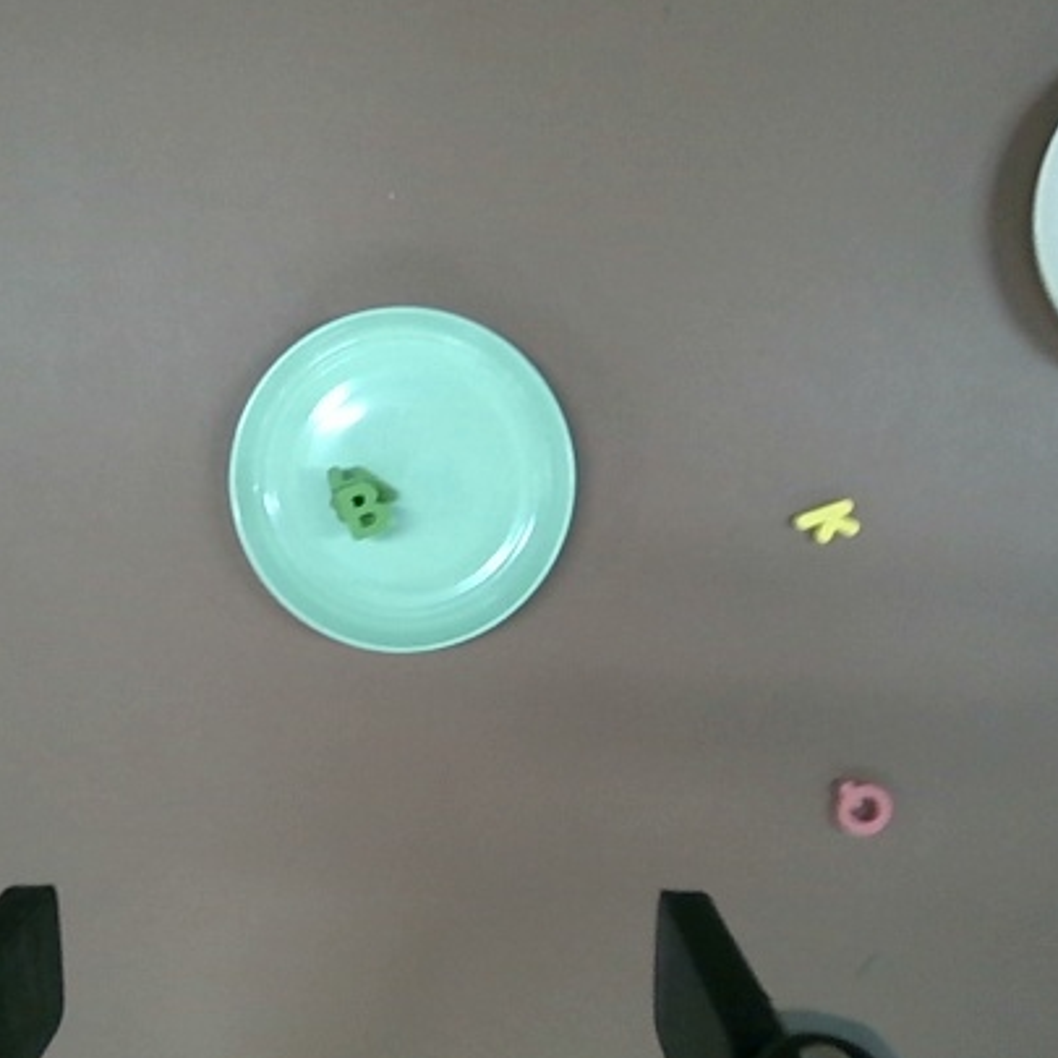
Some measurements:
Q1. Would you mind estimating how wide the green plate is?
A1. 200 millimeters

